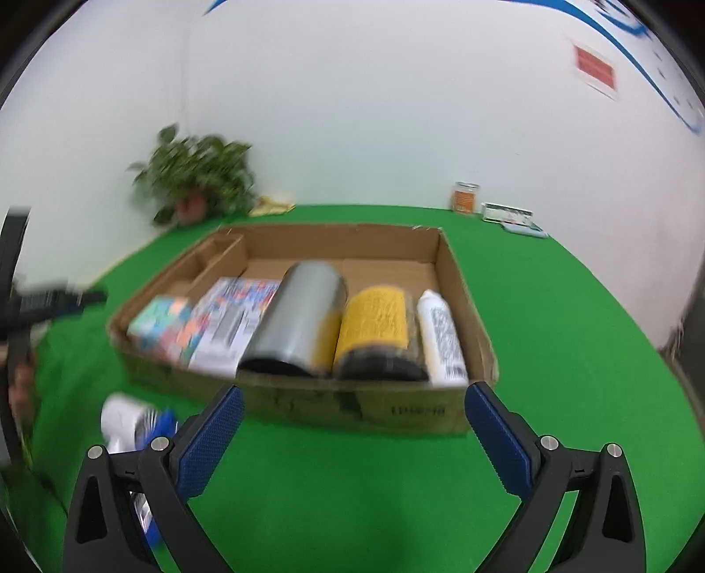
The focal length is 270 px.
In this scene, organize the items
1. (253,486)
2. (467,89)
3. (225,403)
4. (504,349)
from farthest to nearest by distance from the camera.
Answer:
(467,89) → (504,349) → (253,486) → (225,403)

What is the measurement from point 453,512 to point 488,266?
1.474ft

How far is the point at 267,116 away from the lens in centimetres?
69.9

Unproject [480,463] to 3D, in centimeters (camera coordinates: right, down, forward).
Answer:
(10.1, 13.3, 17.4)

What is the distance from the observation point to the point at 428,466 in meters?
0.178

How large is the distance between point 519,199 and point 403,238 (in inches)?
24.05

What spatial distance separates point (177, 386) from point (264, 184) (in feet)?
2.629

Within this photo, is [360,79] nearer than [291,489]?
No

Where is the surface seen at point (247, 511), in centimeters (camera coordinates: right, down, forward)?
(-8.1, 15.6, 14.2)

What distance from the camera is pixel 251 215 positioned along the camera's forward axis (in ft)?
2.623

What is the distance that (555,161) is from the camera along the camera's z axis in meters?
0.646

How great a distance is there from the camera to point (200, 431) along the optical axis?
0.224ft

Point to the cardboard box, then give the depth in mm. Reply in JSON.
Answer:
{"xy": [352, 409], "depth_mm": 197}

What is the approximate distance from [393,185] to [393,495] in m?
0.832

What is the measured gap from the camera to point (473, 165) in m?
0.728

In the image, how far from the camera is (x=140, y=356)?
20.8cm

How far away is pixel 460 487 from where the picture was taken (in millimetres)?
159

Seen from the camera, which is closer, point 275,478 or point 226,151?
point 275,478
